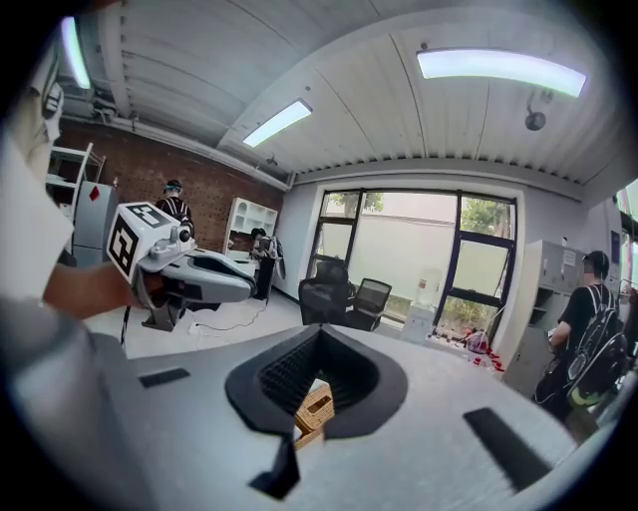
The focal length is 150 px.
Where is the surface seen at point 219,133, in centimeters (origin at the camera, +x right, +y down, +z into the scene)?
(-178.1, -206.5, 193.6)

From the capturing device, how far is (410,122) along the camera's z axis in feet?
4.22

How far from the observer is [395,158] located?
81.71 inches

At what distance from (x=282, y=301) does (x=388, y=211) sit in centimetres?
280.1

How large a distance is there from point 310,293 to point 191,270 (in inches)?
39.67

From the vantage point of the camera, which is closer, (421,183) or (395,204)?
(421,183)

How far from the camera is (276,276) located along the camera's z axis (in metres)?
3.66

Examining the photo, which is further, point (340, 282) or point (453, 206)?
point (453, 206)

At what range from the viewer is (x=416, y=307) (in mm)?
1581

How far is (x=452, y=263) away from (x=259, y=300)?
343.8cm

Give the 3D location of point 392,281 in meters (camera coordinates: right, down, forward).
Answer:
(1.215, 0.532, 2.410)

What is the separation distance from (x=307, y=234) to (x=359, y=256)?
1211 mm

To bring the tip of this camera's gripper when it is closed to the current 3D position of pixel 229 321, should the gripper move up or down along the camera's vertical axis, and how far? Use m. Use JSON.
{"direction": "down", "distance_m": 0.964}

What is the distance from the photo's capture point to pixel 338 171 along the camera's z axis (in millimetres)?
2780

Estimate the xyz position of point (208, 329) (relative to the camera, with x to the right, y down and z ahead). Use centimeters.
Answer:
(-141.9, 99.7, 151.0)

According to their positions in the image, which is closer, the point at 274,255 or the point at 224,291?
the point at 224,291

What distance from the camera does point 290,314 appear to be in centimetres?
260.5

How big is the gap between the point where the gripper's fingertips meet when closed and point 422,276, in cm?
202.0

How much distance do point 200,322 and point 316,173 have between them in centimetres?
345.3

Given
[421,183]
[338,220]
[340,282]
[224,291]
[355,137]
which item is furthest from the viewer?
[338,220]

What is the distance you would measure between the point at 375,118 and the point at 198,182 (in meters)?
3.15

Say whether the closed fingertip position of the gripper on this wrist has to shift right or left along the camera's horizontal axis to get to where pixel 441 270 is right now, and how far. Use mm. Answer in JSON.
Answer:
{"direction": "right", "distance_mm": 1464}

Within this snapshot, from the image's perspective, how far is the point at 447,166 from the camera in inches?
63.06

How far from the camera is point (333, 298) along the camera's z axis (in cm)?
122.0

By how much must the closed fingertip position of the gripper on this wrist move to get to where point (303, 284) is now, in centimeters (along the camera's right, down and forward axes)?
(-12.2, 19.4, 96.3)

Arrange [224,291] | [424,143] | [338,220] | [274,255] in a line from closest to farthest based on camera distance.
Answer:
[224,291], [424,143], [274,255], [338,220]

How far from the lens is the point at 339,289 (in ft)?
4.16
